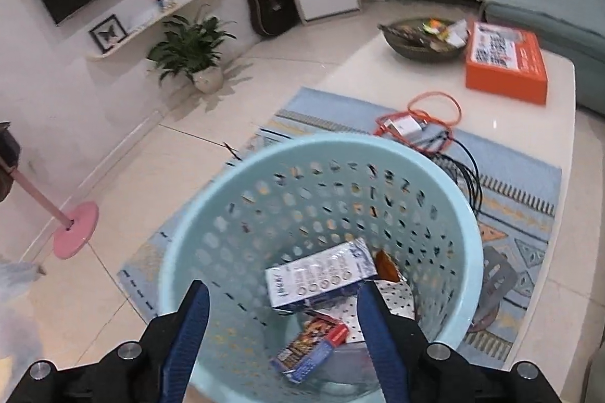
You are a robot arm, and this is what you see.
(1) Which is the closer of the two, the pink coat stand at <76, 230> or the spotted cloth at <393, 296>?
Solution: The spotted cloth.
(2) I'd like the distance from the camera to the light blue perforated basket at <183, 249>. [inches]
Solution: It's roughly 11.5 inches from the lens.
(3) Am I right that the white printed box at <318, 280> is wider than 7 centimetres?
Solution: no
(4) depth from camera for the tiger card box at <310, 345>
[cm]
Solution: That's 35.7 centimetres.
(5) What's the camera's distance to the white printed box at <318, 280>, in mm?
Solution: About 375 millimetres.
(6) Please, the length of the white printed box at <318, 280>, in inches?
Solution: 5.2 inches or so.
